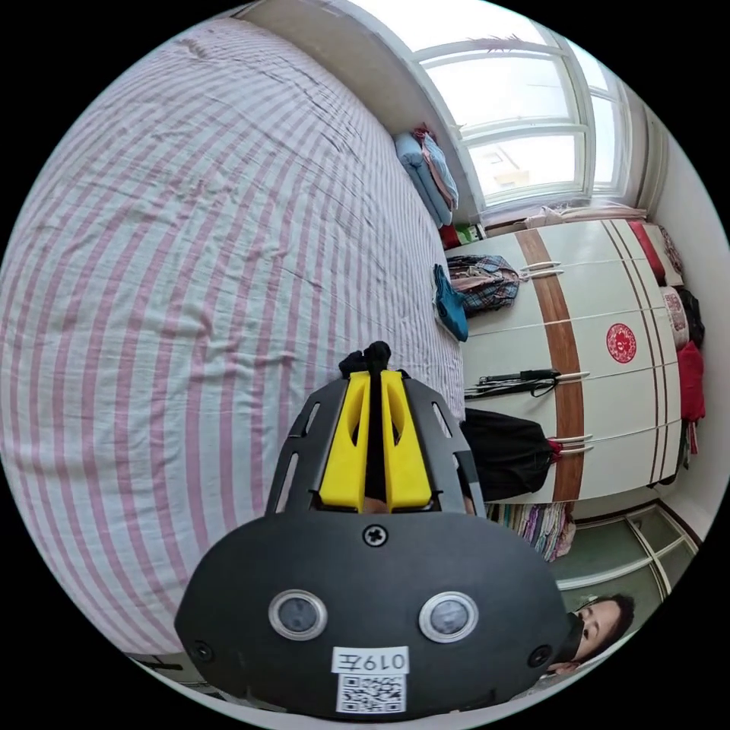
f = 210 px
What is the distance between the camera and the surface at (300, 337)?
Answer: around 348 mm
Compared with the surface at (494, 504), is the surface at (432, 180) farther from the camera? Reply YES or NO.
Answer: NO
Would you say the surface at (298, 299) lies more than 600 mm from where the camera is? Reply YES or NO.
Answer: NO
